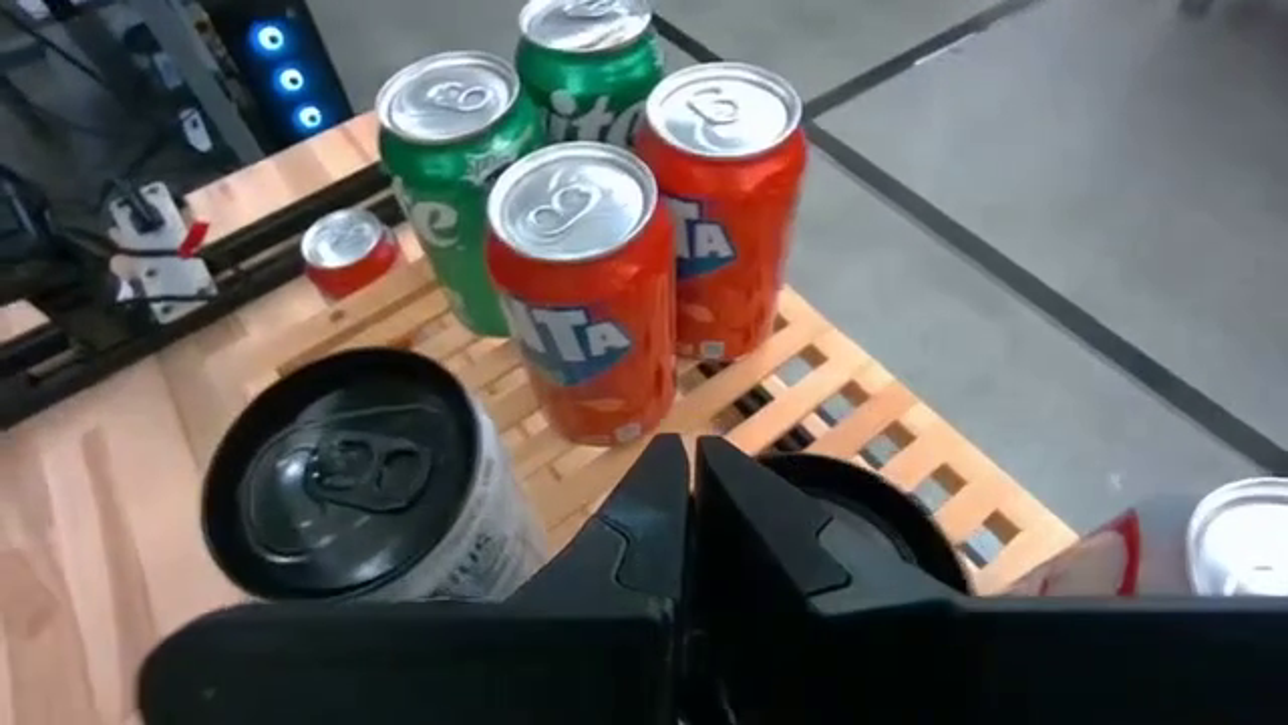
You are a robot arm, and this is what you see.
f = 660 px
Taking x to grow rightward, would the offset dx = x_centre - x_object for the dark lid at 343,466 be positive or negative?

positive

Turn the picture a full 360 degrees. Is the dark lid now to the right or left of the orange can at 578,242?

left

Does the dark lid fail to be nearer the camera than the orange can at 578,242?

no

